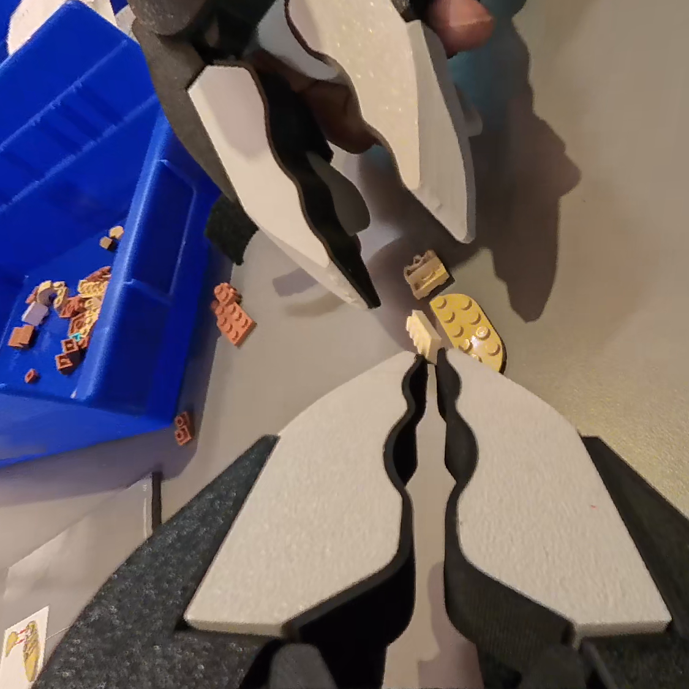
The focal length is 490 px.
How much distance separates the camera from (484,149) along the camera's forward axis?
8.62 inches

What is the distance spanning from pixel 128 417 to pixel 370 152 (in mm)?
176

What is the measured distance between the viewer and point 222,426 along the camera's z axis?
25.2cm

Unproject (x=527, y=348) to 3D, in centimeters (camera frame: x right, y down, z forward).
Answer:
(6.5, 0.1, 16.4)

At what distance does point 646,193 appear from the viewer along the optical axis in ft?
0.53

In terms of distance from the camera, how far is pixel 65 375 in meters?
0.38

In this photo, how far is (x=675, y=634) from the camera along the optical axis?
52 millimetres

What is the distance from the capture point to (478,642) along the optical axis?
67mm

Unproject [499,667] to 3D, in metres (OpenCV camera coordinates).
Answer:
(0.044, 0.092, 0.125)

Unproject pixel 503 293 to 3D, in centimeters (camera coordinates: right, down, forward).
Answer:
(6.1, -1.9, 18.0)

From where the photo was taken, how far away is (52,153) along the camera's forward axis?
38.6 cm

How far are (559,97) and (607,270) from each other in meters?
0.09

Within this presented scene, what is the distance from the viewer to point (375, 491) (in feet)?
0.26

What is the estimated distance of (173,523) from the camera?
80 mm
